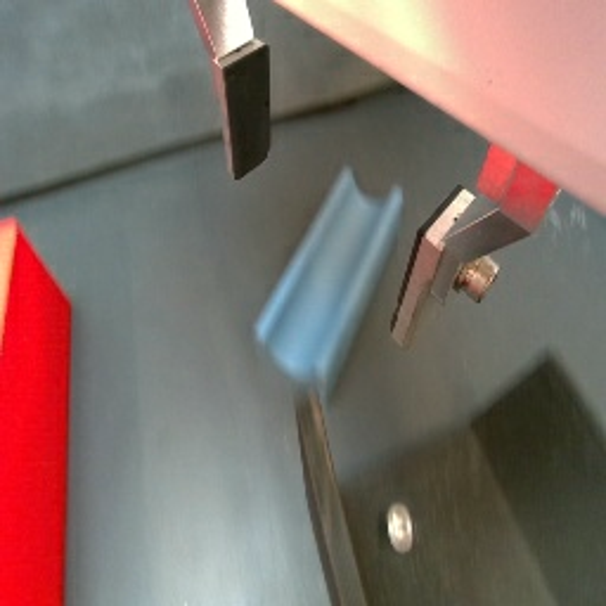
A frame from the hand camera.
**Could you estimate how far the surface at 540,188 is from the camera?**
0.080 m

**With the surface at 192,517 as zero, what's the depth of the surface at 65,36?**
0.091 m

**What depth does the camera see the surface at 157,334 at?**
0.206 m

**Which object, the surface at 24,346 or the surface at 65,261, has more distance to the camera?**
The surface at 65,261

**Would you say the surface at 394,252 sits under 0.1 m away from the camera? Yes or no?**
No

